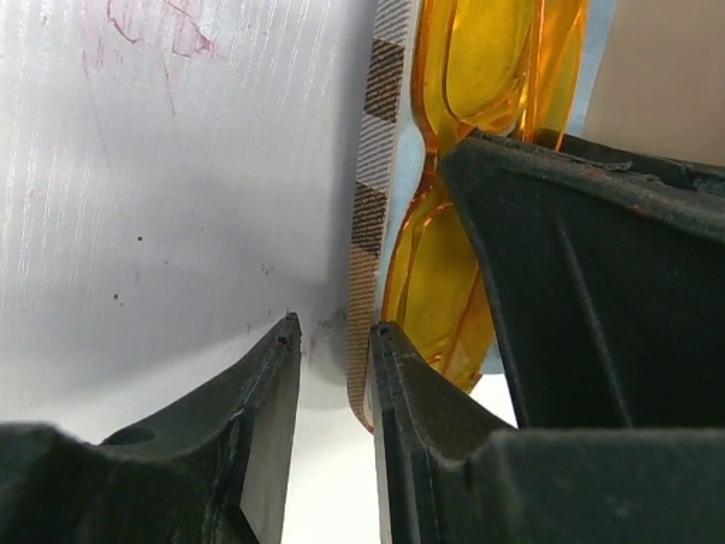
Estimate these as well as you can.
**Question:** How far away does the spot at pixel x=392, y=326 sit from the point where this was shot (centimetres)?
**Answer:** 13.6 cm

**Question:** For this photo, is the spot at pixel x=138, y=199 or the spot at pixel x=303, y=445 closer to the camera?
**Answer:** The spot at pixel x=138, y=199

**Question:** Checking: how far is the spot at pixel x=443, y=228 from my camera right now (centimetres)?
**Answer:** 15.5 cm

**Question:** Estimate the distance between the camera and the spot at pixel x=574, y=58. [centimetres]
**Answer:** 14.5 cm

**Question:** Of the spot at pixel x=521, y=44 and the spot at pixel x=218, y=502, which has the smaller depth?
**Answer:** The spot at pixel x=218, y=502

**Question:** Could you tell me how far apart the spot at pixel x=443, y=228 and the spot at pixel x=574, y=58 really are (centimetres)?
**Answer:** 5.6 cm

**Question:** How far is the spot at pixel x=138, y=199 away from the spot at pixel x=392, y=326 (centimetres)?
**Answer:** 6.7 cm

